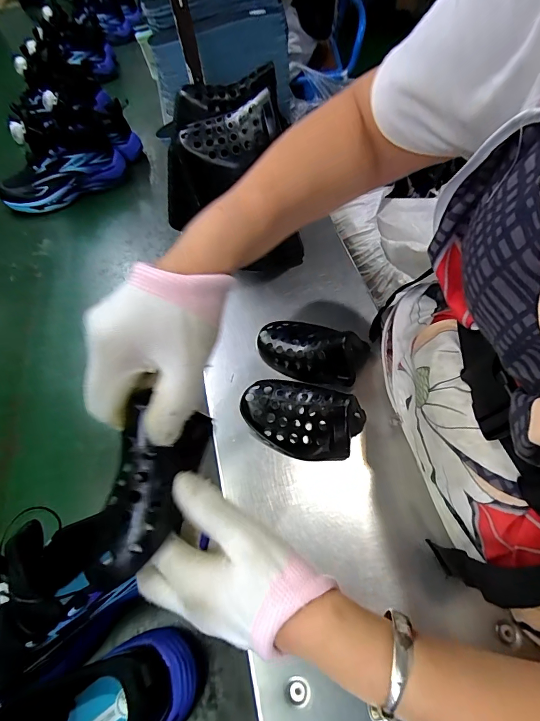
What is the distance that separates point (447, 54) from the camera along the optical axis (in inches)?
8.70

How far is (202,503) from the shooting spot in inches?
9.18

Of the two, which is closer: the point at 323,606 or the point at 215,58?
the point at 323,606

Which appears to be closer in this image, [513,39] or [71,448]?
[513,39]

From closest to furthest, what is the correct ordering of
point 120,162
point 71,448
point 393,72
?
point 393,72 < point 71,448 < point 120,162

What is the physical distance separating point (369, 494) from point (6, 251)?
2.278 feet

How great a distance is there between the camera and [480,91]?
215 millimetres

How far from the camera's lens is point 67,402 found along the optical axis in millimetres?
486

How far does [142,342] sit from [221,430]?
20.9 cm

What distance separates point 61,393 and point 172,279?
0.368m

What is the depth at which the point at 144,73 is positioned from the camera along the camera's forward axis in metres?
1.032

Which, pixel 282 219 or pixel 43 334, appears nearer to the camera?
pixel 282 219

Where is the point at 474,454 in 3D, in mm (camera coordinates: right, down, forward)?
(146, 67, 259)

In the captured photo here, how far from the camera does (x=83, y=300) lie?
58.7 cm

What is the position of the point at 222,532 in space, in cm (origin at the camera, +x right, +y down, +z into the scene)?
(-2.9, 10.6, 22.7)

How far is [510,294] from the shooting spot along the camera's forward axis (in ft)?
0.621

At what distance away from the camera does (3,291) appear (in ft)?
1.945

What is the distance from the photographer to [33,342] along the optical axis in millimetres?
545

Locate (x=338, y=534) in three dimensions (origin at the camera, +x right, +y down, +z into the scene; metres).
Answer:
(0.065, 0.164, 0.343)

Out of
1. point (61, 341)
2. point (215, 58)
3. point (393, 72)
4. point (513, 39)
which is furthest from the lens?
point (215, 58)

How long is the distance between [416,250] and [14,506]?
2.453 feet

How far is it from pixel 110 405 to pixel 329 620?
175mm

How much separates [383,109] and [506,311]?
6.77 inches
